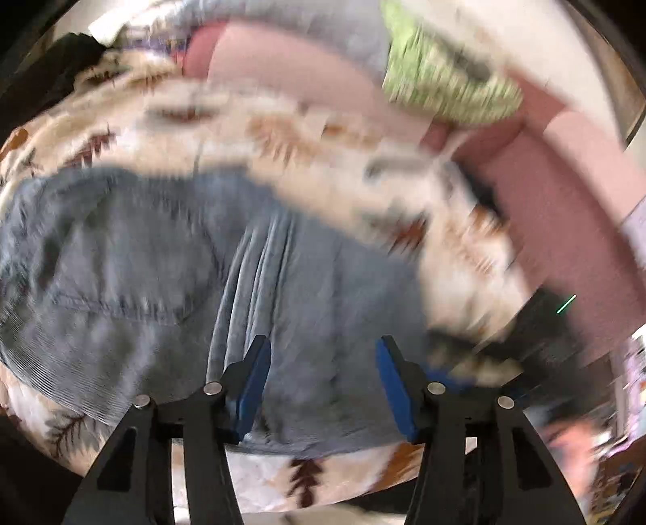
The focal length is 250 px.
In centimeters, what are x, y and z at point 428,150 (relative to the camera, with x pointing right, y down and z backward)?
(33.4, -39.7, -65.5)

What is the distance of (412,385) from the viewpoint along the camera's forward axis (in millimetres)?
80

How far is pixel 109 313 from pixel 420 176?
0.557 metres

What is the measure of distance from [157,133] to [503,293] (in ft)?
2.081

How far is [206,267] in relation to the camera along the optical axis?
17.1 centimetres

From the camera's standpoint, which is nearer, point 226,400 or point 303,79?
point 226,400

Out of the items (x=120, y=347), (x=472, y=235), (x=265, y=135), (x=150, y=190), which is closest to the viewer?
(x=120, y=347)

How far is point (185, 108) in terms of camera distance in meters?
0.300

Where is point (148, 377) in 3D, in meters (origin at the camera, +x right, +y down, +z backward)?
(-0.100, 0.058, -0.110)

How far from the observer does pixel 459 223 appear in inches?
17.51

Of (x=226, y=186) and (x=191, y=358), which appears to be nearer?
(x=191, y=358)

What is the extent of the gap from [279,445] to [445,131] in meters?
0.862

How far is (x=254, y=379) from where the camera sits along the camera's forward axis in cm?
8.7

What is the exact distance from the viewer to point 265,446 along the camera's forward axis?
128 millimetres

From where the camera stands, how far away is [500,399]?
0.062 meters

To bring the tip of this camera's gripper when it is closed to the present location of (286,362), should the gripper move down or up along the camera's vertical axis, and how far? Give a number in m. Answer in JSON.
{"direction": "down", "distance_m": 0.021}

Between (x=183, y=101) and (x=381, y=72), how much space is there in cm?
46.0

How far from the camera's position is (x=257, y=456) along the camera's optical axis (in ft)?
0.431

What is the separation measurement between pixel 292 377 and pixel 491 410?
0.121m

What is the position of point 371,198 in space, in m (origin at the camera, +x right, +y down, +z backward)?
(0.072, -0.114, -0.345)

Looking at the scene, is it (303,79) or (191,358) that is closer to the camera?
(191,358)

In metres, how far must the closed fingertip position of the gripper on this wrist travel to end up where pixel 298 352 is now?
0.039

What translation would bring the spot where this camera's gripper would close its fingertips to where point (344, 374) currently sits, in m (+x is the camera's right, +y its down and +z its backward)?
(0.016, 0.034, -0.036)

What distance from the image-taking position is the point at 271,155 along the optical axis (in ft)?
0.999

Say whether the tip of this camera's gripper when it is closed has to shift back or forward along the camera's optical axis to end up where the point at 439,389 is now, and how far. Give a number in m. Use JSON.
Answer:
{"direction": "back", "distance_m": 0.057}

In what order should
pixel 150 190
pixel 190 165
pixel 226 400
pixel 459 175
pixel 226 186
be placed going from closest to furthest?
pixel 226 400, pixel 150 190, pixel 226 186, pixel 190 165, pixel 459 175

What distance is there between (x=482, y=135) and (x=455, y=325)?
2.291ft
